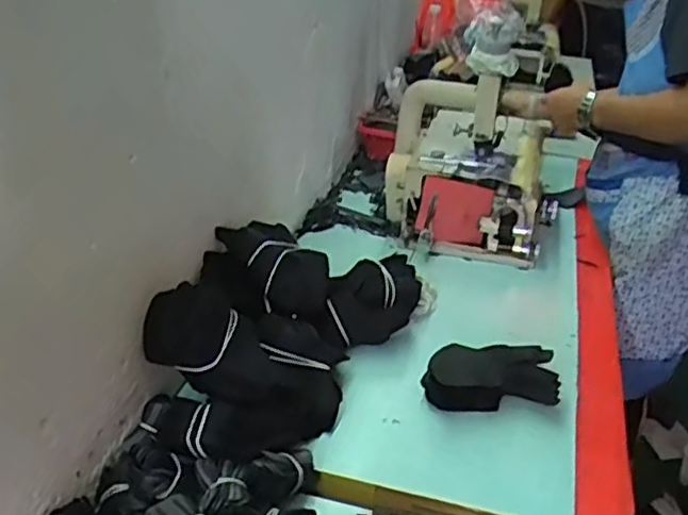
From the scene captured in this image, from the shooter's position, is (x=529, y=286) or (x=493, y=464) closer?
(x=493, y=464)

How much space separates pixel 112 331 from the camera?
70.2 cm

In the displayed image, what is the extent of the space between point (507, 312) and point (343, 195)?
523mm

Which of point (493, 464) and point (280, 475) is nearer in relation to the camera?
point (280, 475)

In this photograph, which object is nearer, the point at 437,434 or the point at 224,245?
the point at 437,434

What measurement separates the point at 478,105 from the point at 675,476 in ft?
3.933

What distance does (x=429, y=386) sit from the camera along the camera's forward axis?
833 millimetres

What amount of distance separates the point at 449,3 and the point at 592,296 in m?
0.968

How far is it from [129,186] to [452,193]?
24.39 inches

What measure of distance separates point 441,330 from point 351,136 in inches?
24.27

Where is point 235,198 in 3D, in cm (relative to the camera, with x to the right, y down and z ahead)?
(-14.4, -7.9, 90.2)

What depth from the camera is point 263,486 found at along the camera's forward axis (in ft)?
2.270

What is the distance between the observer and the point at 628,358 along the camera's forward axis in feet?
3.839

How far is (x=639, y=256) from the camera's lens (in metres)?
1.130

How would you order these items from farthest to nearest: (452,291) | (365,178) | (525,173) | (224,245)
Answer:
(365,178)
(525,173)
(452,291)
(224,245)

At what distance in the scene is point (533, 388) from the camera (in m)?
0.823

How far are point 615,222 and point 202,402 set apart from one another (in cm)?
77.5

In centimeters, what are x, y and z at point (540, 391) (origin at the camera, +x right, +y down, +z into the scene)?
(23.9, 16.3, 82.2)

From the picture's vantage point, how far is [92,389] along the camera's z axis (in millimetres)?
681

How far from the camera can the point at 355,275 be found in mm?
978

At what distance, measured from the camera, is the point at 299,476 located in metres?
0.713

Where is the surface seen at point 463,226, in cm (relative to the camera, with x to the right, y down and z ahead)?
(20.5, -5.4, 115.4)

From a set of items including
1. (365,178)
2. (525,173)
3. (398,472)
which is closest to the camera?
(398,472)
